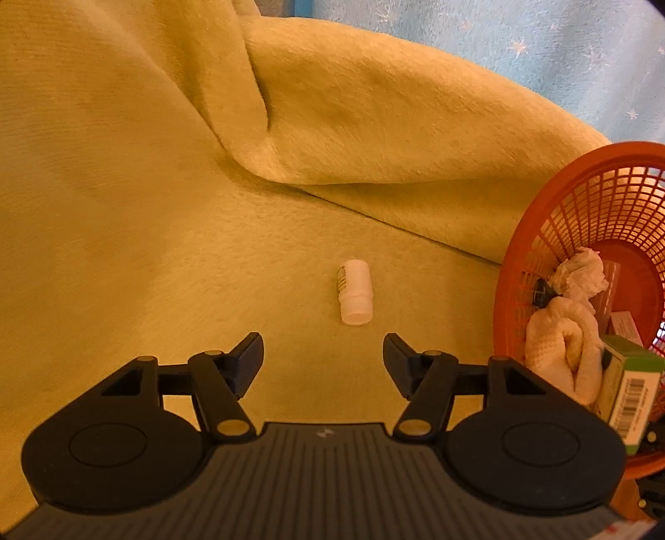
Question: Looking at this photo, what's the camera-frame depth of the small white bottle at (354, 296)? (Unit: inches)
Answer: That's 9.4 inches.

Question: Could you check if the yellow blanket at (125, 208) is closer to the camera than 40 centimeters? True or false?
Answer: True

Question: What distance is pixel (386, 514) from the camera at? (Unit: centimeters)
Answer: Pixel (386, 514) sits about 4.0 centimeters away.

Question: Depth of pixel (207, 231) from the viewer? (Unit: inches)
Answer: 10.6 inches, roughly.

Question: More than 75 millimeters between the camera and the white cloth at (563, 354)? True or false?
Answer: True

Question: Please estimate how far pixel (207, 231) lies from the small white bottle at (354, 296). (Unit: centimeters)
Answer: That's roughly 14.7 centimeters.

